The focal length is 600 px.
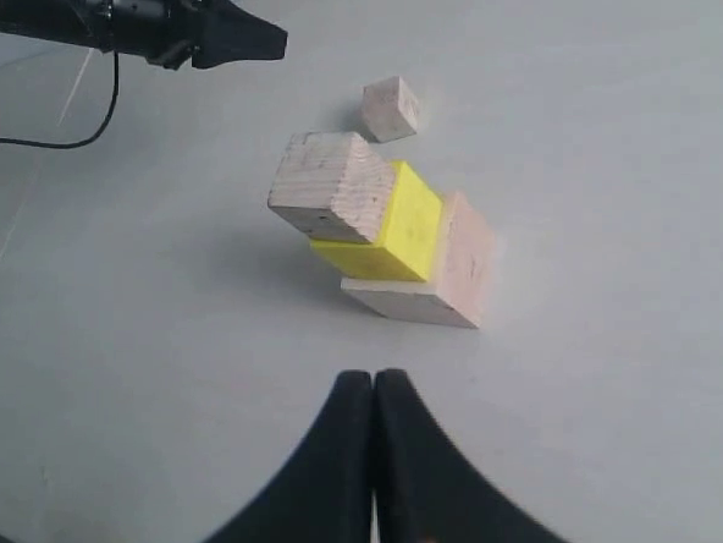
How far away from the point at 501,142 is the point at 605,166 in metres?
0.091

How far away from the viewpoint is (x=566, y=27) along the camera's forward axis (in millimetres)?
518

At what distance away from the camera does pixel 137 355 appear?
64.7 cm

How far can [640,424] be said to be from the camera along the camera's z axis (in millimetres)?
382

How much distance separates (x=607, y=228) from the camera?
1.429 ft

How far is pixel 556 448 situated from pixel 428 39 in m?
0.404

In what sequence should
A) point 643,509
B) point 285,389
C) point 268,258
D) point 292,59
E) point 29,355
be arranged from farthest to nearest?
1. point 29,355
2. point 292,59
3. point 268,258
4. point 285,389
5. point 643,509

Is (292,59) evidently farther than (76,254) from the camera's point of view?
No

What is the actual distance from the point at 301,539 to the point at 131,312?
66.2 cm

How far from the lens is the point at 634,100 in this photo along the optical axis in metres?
0.460

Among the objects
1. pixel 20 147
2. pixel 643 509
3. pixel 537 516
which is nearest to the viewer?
pixel 643 509

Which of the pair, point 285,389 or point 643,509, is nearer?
point 643,509

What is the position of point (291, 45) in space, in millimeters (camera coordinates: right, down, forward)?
(-83, -268, 709)

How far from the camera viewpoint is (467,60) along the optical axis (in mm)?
562

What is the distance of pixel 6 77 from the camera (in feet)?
3.641

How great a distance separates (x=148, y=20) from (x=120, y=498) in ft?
1.411

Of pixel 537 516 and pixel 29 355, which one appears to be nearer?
pixel 537 516

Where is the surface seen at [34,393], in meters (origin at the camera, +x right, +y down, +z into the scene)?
(-0.379, 0.140, 0.714)

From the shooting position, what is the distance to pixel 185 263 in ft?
2.174

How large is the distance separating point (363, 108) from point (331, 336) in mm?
212

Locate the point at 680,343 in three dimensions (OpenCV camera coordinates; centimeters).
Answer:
(20.2, 4.5, 38.6)

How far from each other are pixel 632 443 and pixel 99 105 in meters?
0.833

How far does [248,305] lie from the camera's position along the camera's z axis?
591 mm
